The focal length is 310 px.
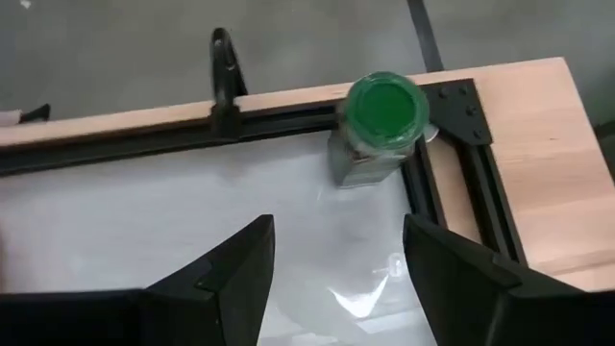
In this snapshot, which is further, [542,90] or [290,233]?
[542,90]

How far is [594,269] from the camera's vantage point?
263 millimetres

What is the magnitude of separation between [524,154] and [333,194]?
0.18 meters

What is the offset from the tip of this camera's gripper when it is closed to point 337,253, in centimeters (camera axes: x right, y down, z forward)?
(1.1, 4.6, 14.9)

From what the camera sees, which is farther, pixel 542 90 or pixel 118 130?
pixel 542 90

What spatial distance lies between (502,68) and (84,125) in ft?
1.31

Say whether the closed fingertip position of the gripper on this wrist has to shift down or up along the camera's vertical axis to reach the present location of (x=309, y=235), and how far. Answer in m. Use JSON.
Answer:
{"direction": "down", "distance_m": 0.033}

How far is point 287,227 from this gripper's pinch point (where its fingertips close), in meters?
0.16

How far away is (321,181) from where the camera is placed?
10.73 inches

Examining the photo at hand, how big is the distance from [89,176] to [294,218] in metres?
0.18

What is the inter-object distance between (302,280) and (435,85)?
0.21m

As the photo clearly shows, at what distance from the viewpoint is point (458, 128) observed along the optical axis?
10.68 inches

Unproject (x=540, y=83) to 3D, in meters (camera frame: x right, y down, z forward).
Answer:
(0.225, -0.090, 0.304)

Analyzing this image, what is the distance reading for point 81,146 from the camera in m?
0.26

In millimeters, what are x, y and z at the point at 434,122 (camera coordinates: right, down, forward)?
(108, -46, 274)

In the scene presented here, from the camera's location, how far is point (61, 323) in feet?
0.12

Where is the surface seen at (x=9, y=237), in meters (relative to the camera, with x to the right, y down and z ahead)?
(-0.244, 0.051, 0.249)

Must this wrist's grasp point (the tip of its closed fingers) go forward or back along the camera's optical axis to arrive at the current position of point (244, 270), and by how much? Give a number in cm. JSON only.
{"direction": "back", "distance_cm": 3.8}

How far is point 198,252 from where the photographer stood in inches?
9.98

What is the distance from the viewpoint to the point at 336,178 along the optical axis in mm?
267

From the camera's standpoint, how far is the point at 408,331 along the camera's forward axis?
245mm

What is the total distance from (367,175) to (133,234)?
0.643 ft

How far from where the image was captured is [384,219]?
0.27m

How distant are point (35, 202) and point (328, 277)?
25.1 cm
